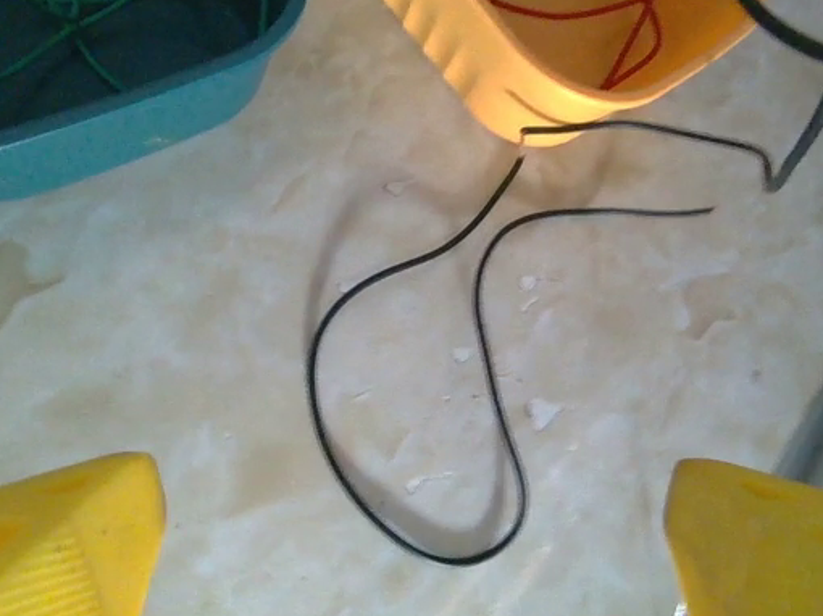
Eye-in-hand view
jaw tips to the orange bin at <436, 18> forward along the tool axis (inches) ... 8.6
fingertip-to-orange bin at <436, 18> lateral offset (inches; use signs: + is right) ... +0.4
Image vertical correction to aim the gripper at the orange bin at <436, 18> ... up
